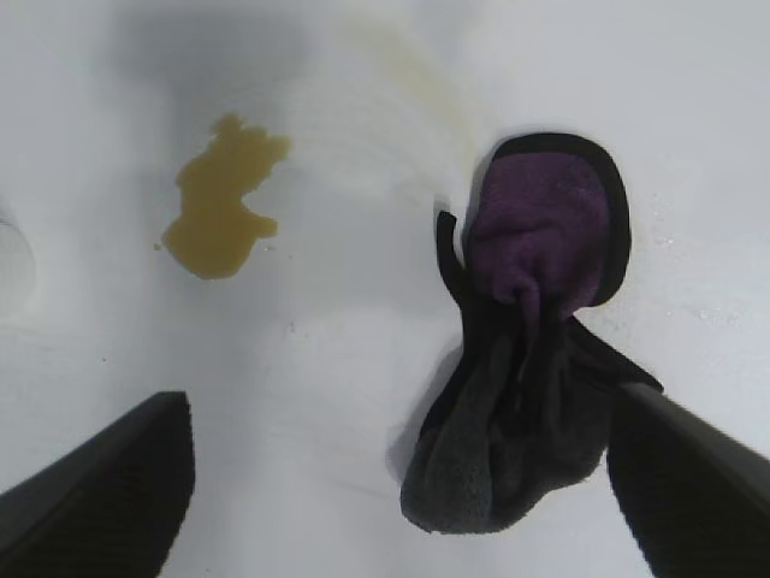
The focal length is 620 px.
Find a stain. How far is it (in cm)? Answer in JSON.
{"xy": [212, 237], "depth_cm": 29.6}
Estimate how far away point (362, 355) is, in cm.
28.0
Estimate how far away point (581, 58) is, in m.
0.26
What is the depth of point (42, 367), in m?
0.32
